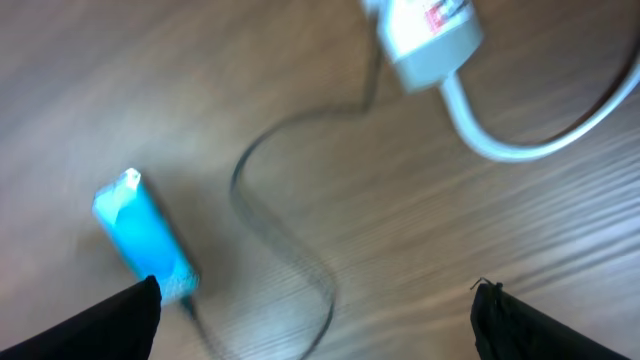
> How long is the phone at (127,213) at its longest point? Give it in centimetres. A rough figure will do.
15 centimetres
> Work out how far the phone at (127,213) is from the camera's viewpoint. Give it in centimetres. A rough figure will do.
36 centimetres
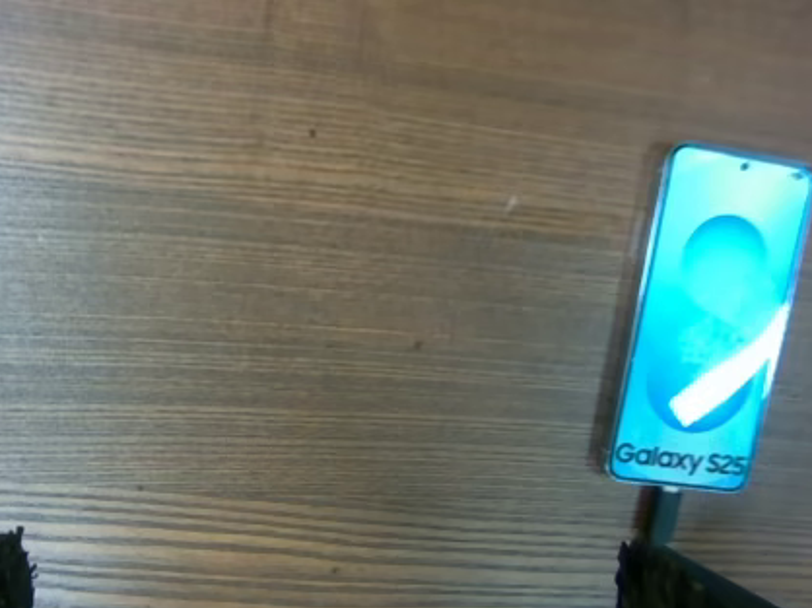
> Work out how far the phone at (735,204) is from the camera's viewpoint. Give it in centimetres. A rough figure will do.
26 centimetres
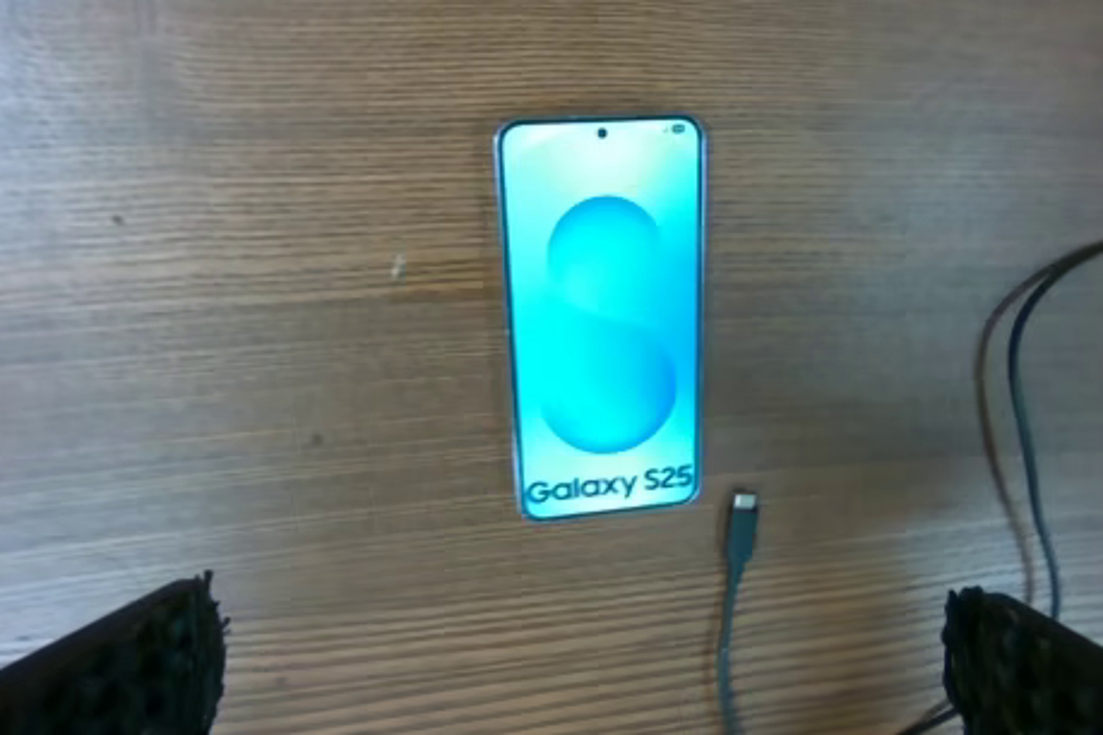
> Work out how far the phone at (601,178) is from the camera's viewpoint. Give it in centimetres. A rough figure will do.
26 centimetres
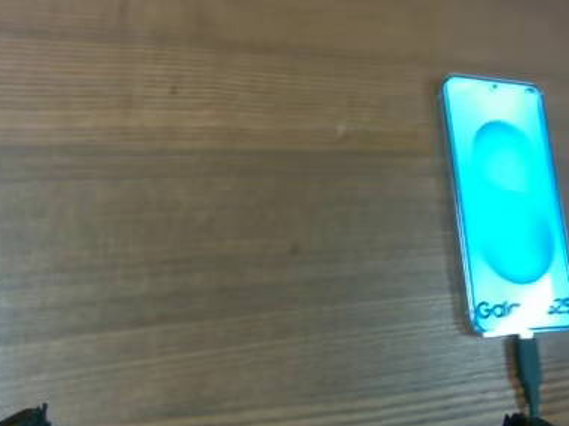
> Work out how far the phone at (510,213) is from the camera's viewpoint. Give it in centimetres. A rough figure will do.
27 centimetres
